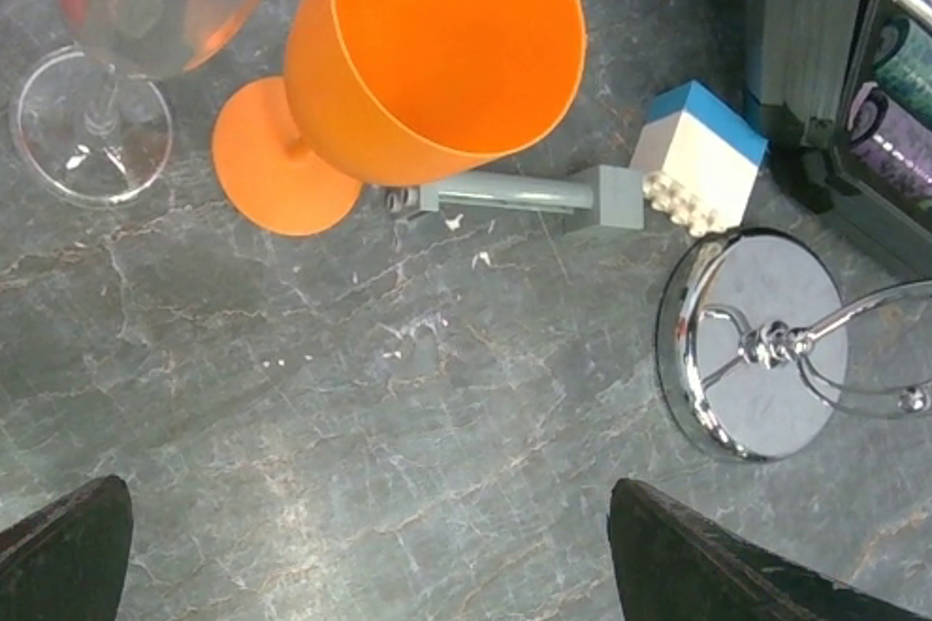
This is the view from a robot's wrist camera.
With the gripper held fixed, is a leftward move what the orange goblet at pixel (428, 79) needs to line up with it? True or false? true
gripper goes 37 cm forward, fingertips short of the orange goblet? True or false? false
